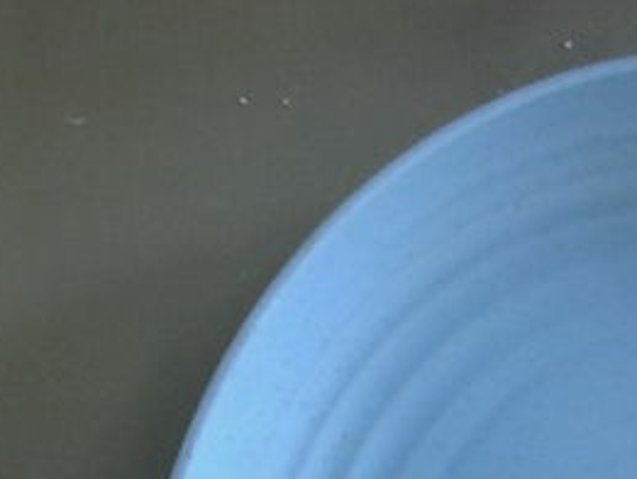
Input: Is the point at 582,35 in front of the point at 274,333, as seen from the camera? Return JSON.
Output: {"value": false}
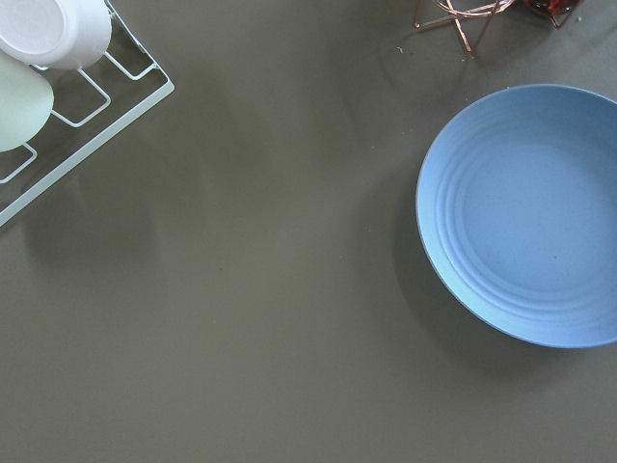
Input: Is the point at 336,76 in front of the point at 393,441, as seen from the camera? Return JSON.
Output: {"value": false}
